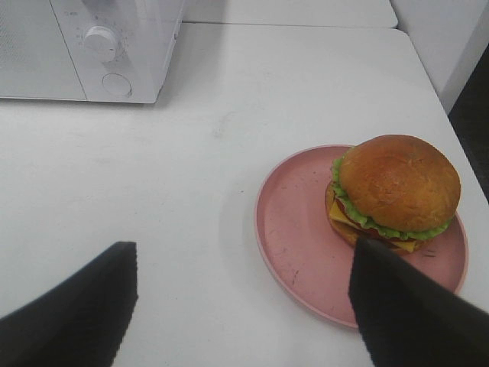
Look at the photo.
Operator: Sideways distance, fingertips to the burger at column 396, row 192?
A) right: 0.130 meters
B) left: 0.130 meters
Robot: A)
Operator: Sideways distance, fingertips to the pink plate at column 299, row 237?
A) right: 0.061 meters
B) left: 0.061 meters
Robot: A)
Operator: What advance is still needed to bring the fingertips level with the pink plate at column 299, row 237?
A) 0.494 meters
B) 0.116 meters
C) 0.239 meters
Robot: C)
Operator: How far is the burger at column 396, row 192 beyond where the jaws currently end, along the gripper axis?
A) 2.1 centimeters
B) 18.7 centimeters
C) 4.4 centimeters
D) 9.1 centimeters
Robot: B)
